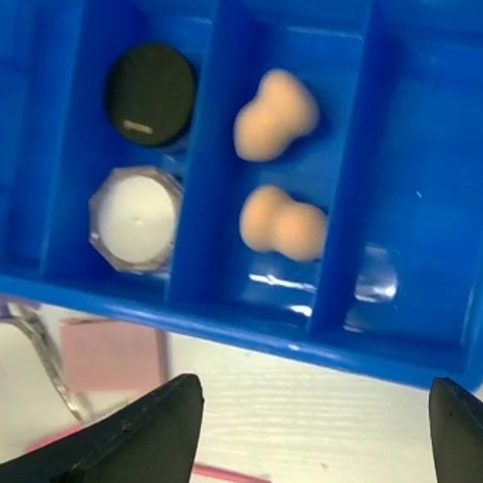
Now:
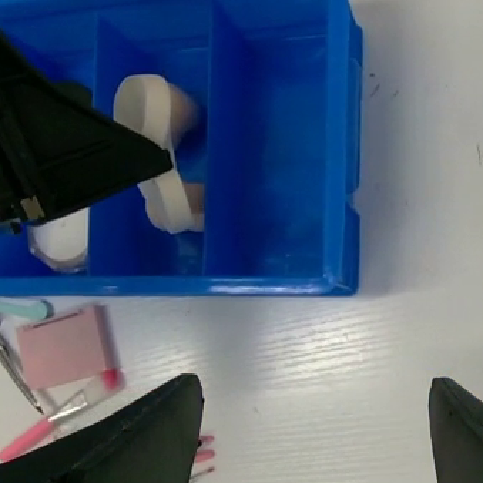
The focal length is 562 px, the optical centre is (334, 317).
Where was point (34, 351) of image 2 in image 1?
[78, 350]
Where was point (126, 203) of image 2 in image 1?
[214, 208]
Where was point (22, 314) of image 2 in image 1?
hidden
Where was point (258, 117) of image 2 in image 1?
[385, 132]
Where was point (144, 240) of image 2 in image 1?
[225, 250]
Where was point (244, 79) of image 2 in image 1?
[379, 84]
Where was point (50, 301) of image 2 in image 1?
hidden
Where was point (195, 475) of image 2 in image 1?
out of view
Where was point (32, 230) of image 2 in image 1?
[96, 217]
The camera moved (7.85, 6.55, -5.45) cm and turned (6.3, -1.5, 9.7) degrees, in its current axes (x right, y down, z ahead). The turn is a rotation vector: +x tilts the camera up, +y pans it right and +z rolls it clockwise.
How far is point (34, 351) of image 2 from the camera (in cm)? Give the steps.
In image 1: (78, 350)
Lens distortion: small
Without the rotation = (78, 350) rotated by (-6.3, 1.5, -9.7) degrees = (106, 454)
Disparity in y = 454 - 351 = 103 px
Pixels from centre = 454 - 317 = 137 px
Depth = (focal length * move down - pixels from centre * move ahead) / disparity = (562 * 6.55 - 137 * (-5.45)) / 103 = (3681.1 - (-746.65)) / 103 = 4427.75 / 103 = 43.0 cm
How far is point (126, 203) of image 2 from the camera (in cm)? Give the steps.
In image 1: (214, 208)
Lens distortion: small
Without the rotation = (214, 208) rotated by (-6.3, 1.5, -9.7) degrees = (220, 291)
Disparity in x = 220 - 126 = 94 px
Pixels from centre = 220 - 334 = -114 px
Depth = (focal length * move right - pixels from centre * move ahead) / disparity = (562 * 7.85 - (-114) * (-5.45)) / 94 = (4411.7 - 621.3) / 94 = 3790.4 / 94 = 40.3 cm
